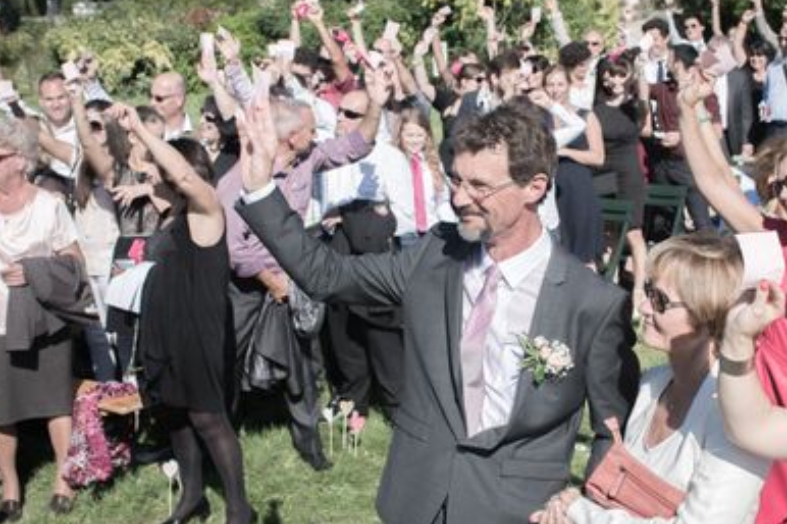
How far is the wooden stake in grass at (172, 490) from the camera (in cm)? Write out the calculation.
Edge pixels: (164, 461), (173, 511)
Real size ≈ 28.6 cm
Size in the image = sqrt((173 - 164)^2 + (511 - 461)^2) = 51 px
Focal length ≈ 1140 px
Depth = focal length * real size / size in the image = 1140 * 28.6 / 51 = 639.3 cm
